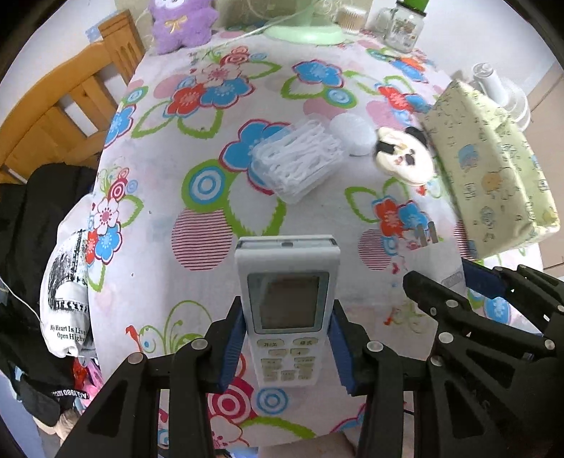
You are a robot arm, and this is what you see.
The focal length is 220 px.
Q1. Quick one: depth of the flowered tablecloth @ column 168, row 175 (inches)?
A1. 8.0

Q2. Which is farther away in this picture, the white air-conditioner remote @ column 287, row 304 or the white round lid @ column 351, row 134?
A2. white round lid

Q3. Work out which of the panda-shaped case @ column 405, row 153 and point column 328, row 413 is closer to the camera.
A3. point column 328, row 413

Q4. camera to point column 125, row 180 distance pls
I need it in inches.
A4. 7.9

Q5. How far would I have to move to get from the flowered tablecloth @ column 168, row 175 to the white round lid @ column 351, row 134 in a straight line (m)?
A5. 0.192

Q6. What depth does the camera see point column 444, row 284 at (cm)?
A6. 11.2

